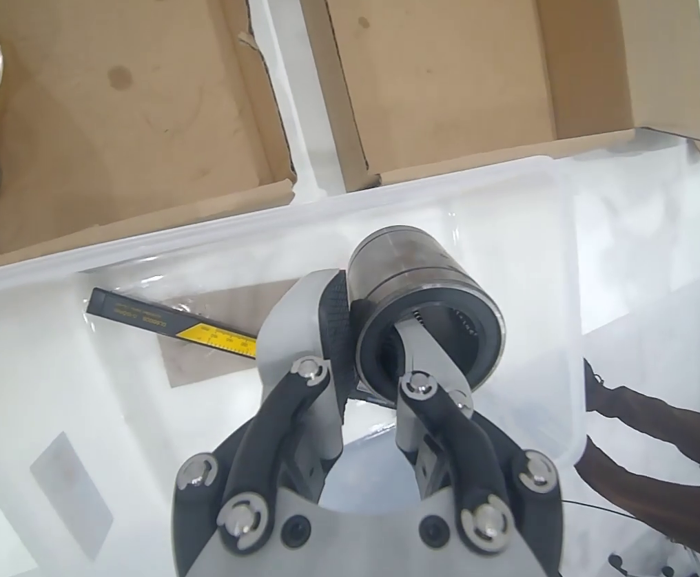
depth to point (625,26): 21.1cm
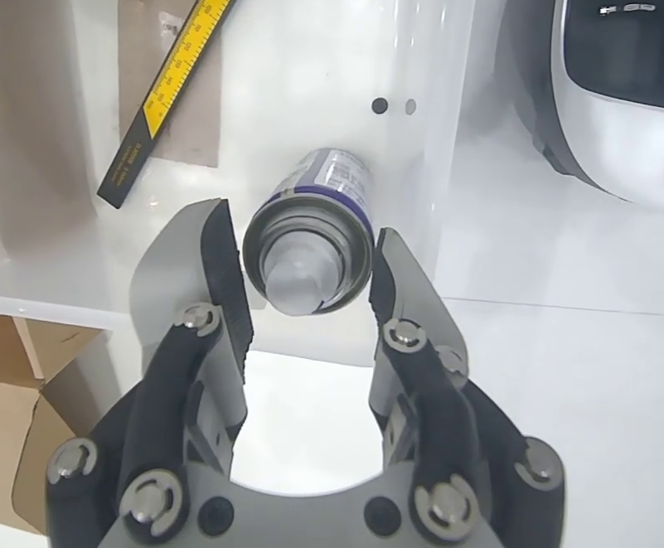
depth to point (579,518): 130.5cm
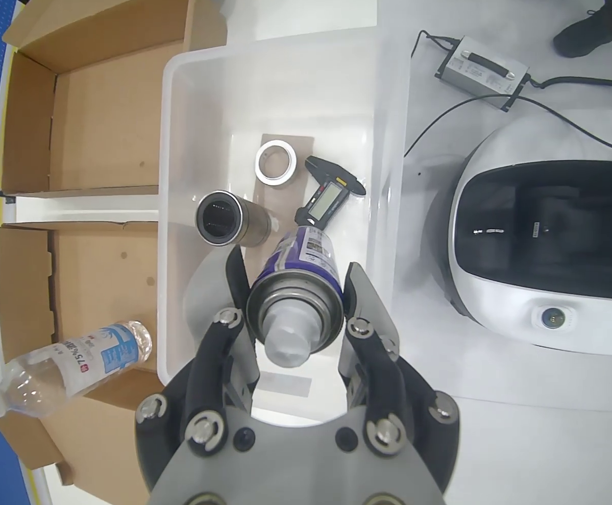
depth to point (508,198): 66.3cm
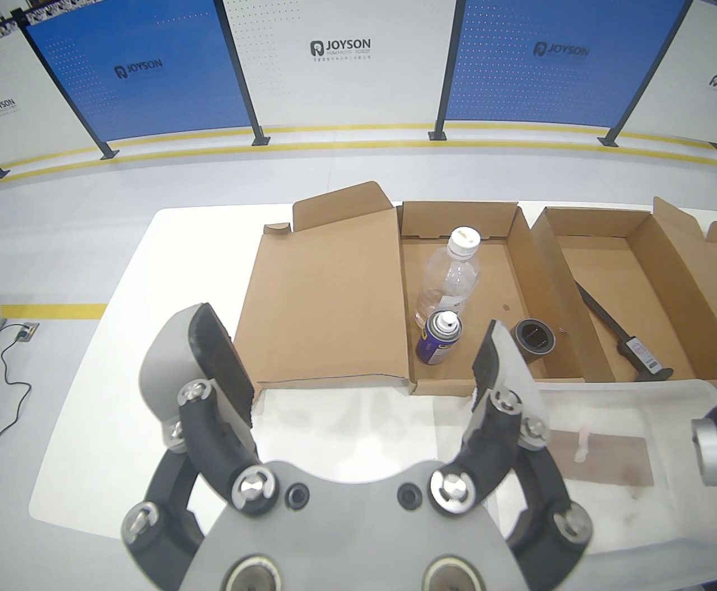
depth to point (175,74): 182.9cm
